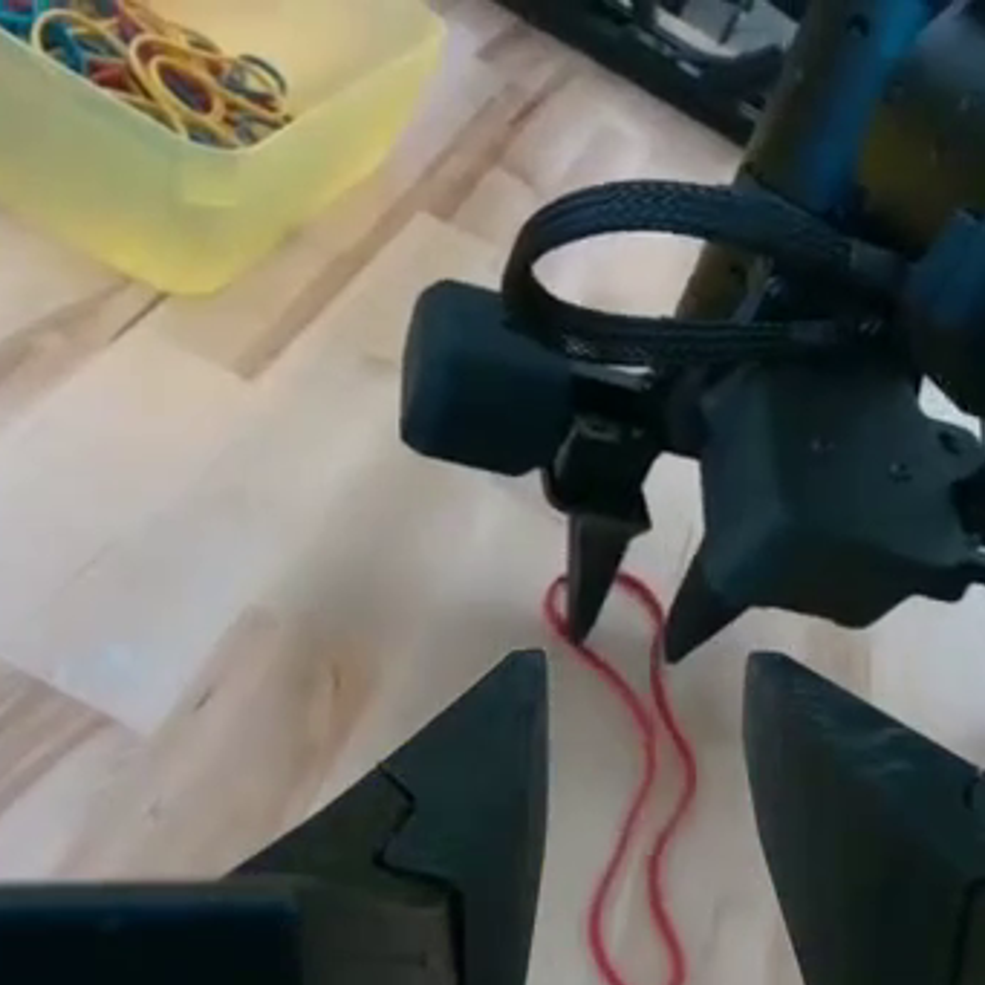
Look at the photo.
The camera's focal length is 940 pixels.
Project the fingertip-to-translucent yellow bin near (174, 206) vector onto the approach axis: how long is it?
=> 220 mm
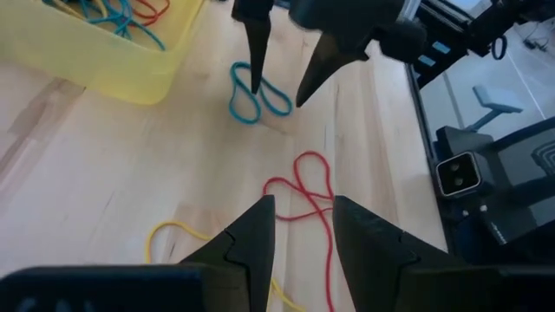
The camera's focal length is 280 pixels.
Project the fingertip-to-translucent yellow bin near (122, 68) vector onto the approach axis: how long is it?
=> 97 mm
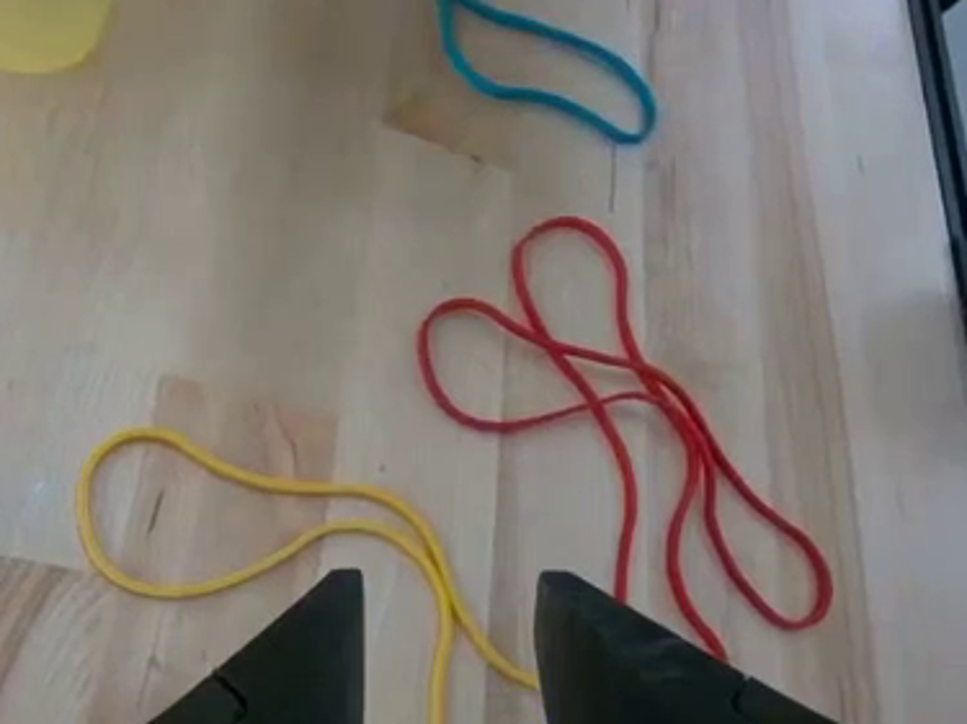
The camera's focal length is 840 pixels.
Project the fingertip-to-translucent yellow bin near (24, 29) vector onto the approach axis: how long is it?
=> 135 mm
